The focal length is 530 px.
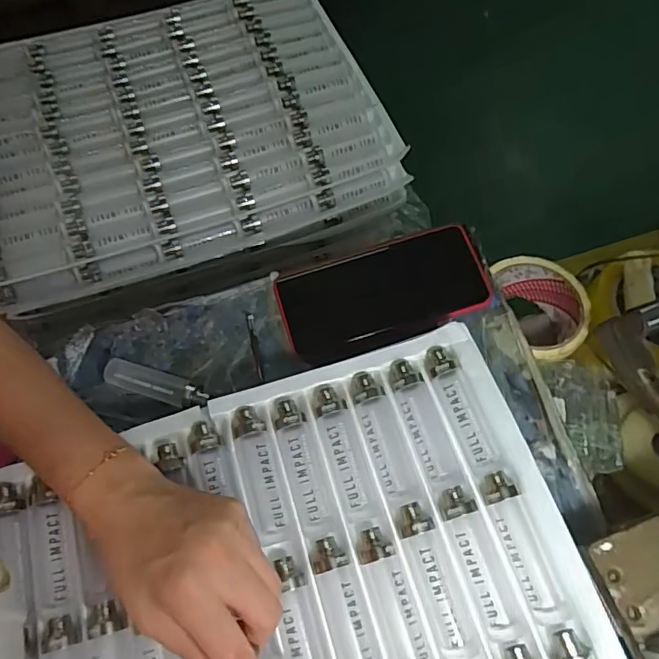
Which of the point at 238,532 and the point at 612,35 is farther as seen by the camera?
the point at 612,35

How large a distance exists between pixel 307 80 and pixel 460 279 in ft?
1.00

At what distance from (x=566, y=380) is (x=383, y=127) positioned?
0.35 meters

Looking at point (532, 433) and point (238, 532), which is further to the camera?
point (532, 433)

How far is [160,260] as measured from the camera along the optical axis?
0.55 meters

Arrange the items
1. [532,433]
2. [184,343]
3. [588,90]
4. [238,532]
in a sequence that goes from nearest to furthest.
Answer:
1. [238,532]
2. [532,433]
3. [184,343]
4. [588,90]

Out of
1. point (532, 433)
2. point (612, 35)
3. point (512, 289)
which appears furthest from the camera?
point (612, 35)

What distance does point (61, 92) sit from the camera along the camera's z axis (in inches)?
24.00

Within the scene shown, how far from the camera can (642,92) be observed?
3.376 ft

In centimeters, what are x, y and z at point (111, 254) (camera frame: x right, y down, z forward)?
(-21.7, -7.5, 52.7)

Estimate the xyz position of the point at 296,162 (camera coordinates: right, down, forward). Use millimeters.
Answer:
(-35, -179, 578)

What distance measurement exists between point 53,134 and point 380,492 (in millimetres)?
529

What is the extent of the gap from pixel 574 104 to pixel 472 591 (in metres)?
1.10

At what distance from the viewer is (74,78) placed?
0.63m

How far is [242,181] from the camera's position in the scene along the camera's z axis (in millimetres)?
569

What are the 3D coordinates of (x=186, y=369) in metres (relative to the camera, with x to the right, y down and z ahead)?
(-0.113, 0.032, 0.417)

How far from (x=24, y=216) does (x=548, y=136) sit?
3.446 feet

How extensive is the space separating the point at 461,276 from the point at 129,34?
50.3cm

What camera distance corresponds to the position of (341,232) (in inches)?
24.69

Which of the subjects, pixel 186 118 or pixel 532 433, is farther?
pixel 186 118

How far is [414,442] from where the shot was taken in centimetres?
33.0

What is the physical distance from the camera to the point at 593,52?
1.02 m

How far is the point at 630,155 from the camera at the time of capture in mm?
1123
